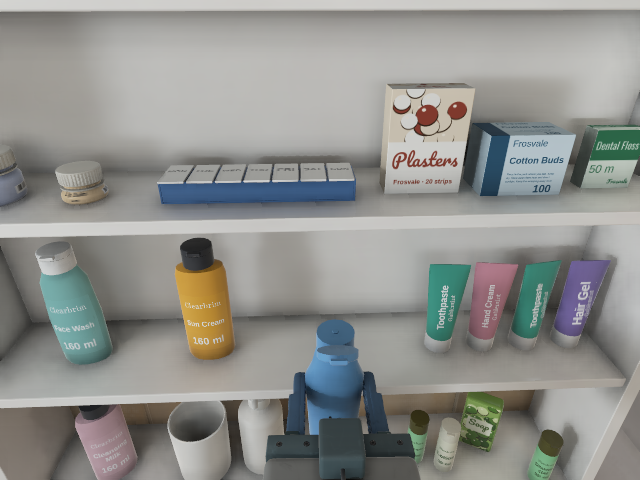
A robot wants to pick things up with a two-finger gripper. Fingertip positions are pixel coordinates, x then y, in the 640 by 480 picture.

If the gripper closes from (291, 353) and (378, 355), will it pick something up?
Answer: Yes

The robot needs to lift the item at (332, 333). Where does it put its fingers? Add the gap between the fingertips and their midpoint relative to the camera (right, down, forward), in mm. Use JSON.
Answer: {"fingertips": [[305, 360], [367, 358]], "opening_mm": 54, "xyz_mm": [14, 103, 365]}

